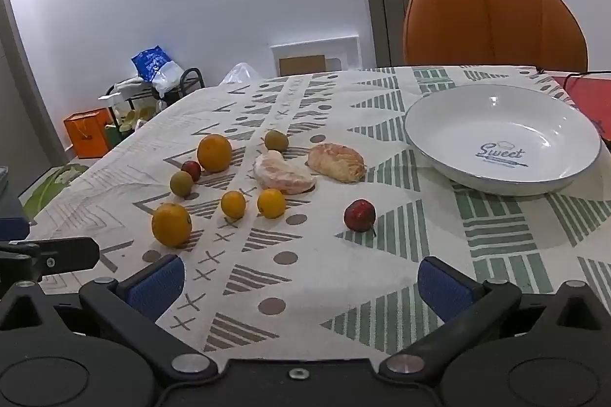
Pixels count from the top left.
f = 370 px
Question: To centre the white plate at x=494, y=137 in a zoomed-in view, which direction should the view window pan, right or left?
Answer: right

Question: If this photo were flipped left-to-right, on which side would the white plate at x=494, y=137 appear, right or left?
Answer: left

